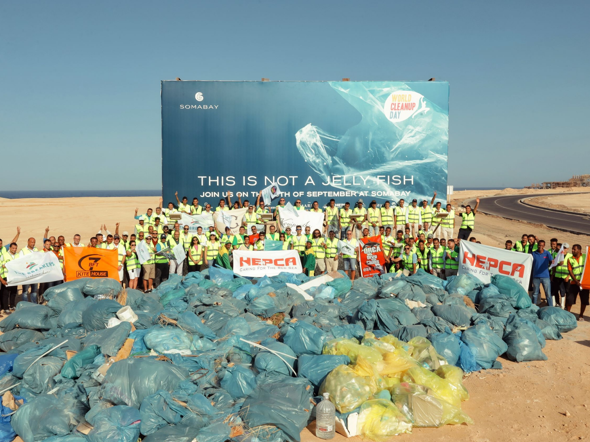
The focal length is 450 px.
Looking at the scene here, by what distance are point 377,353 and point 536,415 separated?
2064 mm

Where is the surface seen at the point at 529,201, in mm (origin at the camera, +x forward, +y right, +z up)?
(52511, 27741, 2364)

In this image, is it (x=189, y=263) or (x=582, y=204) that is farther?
(x=582, y=204)

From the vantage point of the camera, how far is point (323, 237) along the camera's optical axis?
11495 mm

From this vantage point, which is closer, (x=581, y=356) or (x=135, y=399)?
(x=135, y=399)

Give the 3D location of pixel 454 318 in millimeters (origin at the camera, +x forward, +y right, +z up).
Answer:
(7612, 2730, -1668)

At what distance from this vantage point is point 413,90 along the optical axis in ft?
49.0

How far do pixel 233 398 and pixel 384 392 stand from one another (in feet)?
6.08

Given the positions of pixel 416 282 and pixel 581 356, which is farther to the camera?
pixel 416 282

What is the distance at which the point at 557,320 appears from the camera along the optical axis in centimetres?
817

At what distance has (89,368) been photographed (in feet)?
19.2

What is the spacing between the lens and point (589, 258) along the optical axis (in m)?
9.15

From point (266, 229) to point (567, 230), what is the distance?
58.3 feet

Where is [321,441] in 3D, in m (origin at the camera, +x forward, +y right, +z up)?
(4.98, 0.30, -2.47)

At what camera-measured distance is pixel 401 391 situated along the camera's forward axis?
17.7ft

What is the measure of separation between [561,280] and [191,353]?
778 centimetres

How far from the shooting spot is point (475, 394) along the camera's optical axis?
6071 mm

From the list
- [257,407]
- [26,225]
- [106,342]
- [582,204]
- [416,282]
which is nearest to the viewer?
[257,407]

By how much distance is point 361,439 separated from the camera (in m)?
5.00

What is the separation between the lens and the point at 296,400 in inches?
204

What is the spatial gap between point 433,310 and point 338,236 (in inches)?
230

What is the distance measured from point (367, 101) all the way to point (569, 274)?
27.5 ft

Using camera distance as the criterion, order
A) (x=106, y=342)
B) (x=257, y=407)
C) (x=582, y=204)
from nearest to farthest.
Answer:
1. (x=257, y=407)
2. (x=106, y=342)
3. (x=582, y=204)
